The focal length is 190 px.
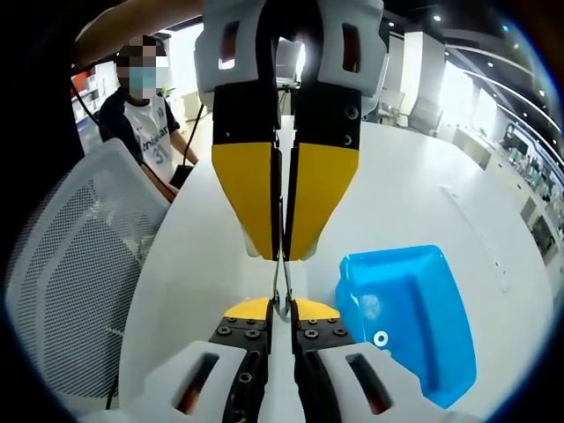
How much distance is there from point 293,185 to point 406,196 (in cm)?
32.2

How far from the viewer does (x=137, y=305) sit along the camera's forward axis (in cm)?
14.8

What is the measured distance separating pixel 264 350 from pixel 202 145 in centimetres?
265.1

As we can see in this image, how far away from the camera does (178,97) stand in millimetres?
2602

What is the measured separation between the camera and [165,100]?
59.2cm

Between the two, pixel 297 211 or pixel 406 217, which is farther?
pixel 406 217

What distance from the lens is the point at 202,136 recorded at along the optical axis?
253.2cm

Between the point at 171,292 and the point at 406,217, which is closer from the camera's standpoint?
the point at 171,292

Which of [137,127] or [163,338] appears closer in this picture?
[163,338]

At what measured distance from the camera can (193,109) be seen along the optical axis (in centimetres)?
309.3

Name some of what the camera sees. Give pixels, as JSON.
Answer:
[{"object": "thin metal tweezers", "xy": [280, 278]}]

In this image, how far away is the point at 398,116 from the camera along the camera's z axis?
2249 mm

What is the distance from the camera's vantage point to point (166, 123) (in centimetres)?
63.9

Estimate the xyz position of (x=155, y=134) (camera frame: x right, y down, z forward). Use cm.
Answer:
(-52.3, -33.1, 57.8)

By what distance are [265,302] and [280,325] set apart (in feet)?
0.248

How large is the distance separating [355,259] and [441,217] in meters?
0.258

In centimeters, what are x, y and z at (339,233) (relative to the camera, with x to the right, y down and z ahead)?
(7.2, 2.3, 23.2)

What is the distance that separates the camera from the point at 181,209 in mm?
265
